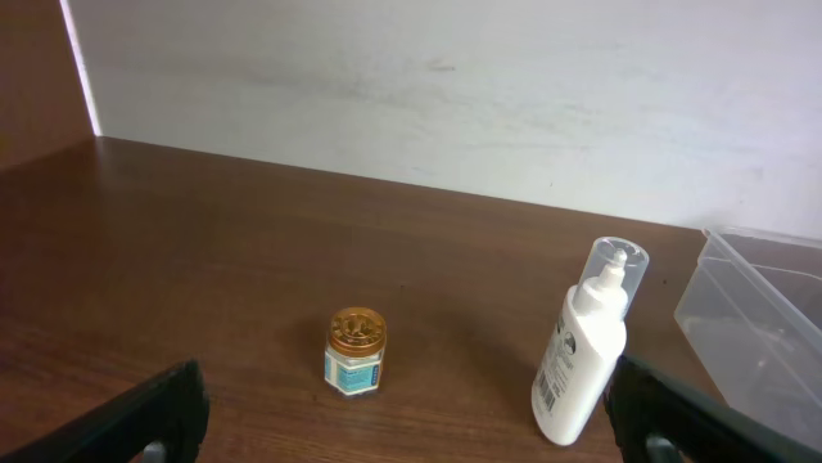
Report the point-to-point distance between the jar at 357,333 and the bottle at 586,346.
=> ~14.0 cm
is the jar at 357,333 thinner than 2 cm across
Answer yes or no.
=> No.
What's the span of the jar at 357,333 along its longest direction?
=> It measures roughly 6.0 cm.
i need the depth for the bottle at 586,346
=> 23.1 cm, roughly.
